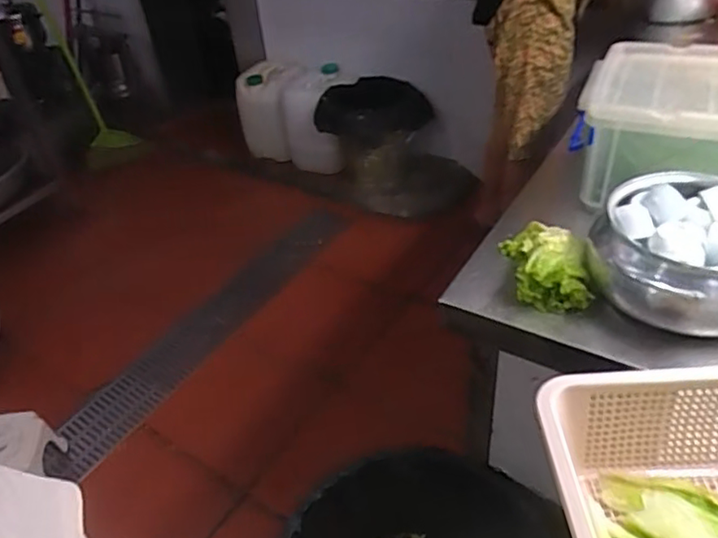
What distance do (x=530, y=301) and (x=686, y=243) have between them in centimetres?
17.8

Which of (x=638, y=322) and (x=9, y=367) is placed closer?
(x=638, y=322)

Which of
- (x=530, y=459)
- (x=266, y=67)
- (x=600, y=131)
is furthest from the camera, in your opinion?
(x=266, y=67)

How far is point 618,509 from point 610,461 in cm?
4.3

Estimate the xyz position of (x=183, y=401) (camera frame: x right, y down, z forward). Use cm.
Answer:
(-50.9, 38.2, 168.3)

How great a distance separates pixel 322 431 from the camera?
1.571 meters

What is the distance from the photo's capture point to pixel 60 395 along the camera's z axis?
1779 mm

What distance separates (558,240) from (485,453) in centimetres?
39.0

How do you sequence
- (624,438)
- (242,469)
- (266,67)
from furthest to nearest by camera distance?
1. (266,67)
2. (242,469)
3. (624,438)

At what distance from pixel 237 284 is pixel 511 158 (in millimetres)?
1006

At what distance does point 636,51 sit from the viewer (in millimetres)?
904

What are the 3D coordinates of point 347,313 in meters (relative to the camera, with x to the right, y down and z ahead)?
(-0.039, 0.140, 1.869)

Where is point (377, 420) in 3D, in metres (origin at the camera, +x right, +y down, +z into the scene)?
(0.047, 0.403, 1.577)

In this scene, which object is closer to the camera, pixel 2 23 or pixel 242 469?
pixel 242 469

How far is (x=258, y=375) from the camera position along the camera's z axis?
1.735m

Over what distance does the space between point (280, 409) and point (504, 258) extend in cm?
101.4

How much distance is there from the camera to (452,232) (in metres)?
1.930

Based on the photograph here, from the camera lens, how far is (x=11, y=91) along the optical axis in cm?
222.8

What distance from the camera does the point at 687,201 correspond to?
0.734m

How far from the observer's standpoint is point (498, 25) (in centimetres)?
147.6

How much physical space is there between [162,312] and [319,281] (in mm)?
579

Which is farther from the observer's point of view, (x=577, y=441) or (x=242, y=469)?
(x=242, y=469)

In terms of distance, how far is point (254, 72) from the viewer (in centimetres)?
225.2
